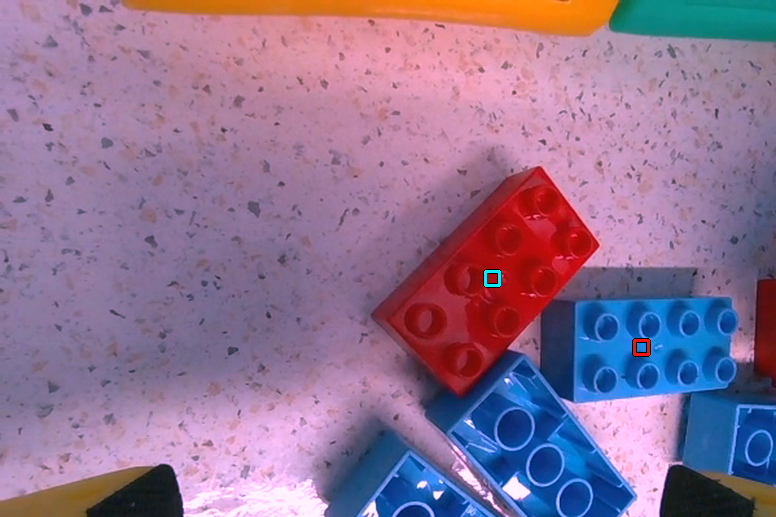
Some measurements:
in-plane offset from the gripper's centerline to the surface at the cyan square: Right: 0.8 inches and up: 0.6 inches.
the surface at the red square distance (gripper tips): 3.9 inches.
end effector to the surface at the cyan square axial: 2.5 inches.
